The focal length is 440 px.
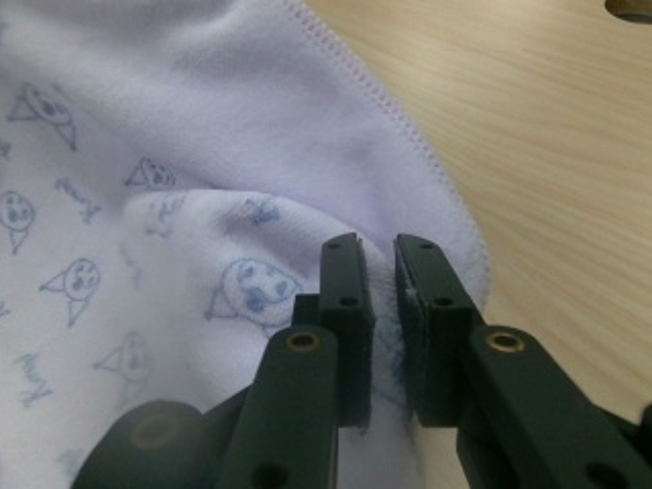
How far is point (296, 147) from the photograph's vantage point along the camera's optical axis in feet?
0.482

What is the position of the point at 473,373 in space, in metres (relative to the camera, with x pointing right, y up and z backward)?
(0.023, -0.020, -0.068)

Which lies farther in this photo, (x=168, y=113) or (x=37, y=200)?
(x=37, y=200)

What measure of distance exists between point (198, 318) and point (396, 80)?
215mm

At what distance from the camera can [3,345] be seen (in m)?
0.192

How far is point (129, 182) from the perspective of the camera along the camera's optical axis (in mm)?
184

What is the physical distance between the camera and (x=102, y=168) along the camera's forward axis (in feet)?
0.625

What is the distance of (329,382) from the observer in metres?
0.061

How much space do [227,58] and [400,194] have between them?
69mm

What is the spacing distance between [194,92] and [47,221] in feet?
0.342

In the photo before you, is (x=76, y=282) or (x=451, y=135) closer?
(x=76, y=282)

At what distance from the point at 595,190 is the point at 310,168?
15.1 cm

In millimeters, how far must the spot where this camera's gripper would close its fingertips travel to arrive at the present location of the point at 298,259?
34

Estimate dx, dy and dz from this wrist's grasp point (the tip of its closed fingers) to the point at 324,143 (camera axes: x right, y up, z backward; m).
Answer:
(-0.012, 0.039, -0.033)

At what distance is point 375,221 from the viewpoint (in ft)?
0.474

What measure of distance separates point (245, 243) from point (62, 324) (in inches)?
4.01

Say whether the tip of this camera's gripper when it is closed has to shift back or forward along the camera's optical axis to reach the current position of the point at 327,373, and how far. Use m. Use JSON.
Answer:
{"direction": "back", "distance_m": 0.049}

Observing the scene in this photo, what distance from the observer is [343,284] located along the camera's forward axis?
0.086 meters

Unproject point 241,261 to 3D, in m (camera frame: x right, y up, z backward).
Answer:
(-0.026, -0.005, -0.137)

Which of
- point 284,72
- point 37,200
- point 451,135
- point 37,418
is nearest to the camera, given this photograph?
point 284,72

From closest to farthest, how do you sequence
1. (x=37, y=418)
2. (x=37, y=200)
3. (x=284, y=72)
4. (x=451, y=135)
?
(x=284, y=72) < (x=37, y=418) < (x=37, y=200) < (x=451, y=135)

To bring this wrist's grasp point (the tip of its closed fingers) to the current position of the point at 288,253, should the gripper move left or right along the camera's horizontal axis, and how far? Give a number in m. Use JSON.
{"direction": "left", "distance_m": 0.024}

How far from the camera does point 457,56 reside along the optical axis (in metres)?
0.292

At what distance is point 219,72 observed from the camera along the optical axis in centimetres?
14.4

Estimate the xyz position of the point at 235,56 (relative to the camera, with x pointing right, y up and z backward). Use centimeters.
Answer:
(-2.8, 5.9, -13.9)

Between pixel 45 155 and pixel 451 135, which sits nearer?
pixel 45 155

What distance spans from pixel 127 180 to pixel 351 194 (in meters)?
0.097
